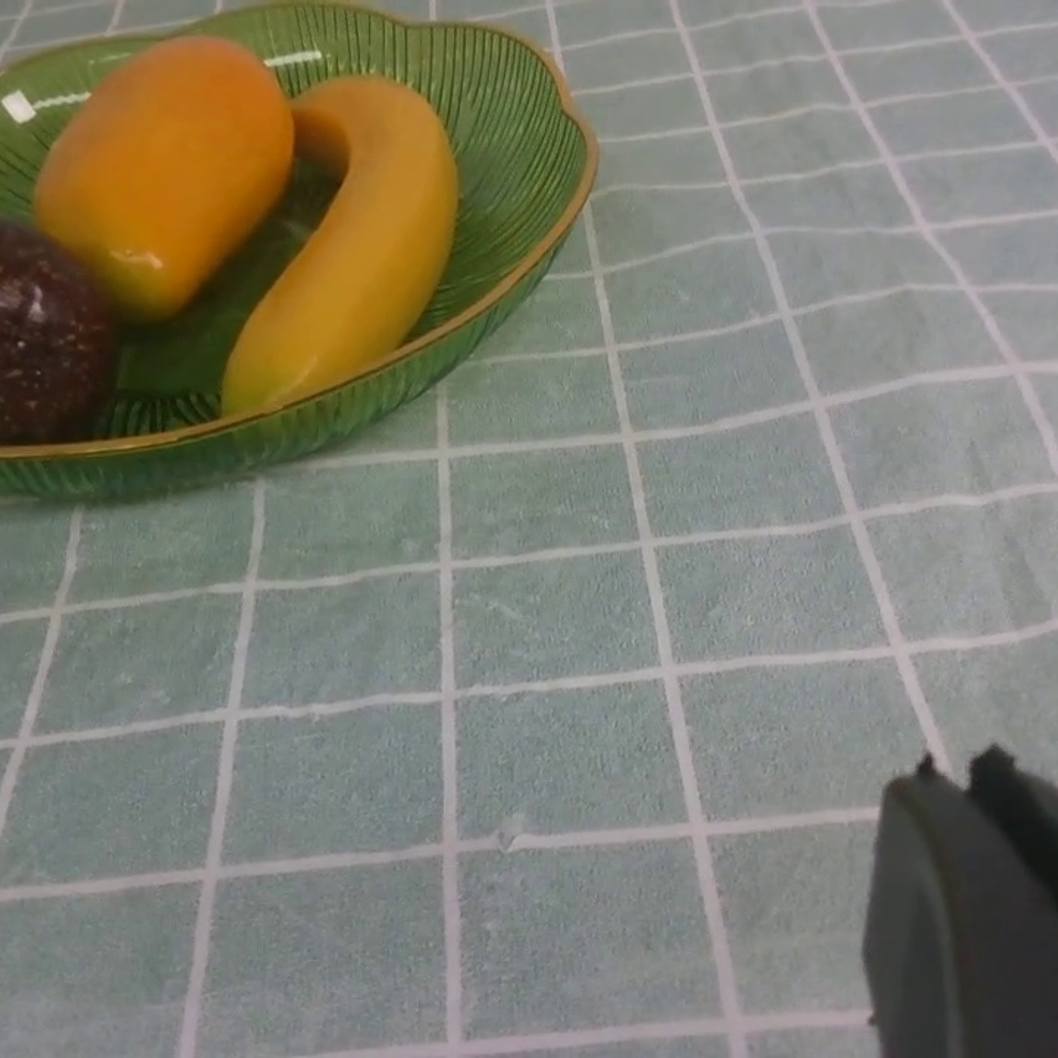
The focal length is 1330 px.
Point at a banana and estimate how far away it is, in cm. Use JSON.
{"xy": [346, 299], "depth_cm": 33.8}
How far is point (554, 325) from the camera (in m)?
0.38
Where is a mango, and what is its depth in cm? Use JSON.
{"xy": [162, 178], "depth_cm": 37.7}
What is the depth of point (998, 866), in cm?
9.4
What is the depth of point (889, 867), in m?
0.10
